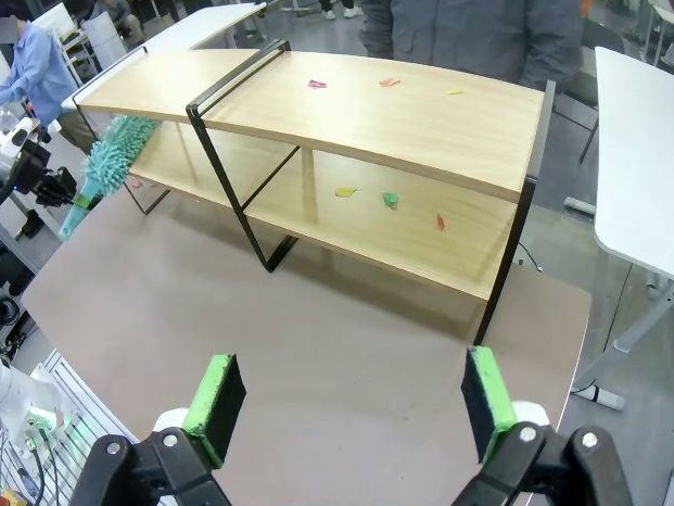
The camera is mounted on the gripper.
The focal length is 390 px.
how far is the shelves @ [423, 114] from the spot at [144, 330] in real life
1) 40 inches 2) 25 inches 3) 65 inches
2
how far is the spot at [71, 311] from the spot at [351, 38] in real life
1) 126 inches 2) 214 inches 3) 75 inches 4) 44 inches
1
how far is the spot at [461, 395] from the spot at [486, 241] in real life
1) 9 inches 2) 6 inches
1
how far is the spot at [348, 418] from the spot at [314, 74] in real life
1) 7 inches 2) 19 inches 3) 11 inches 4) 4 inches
2
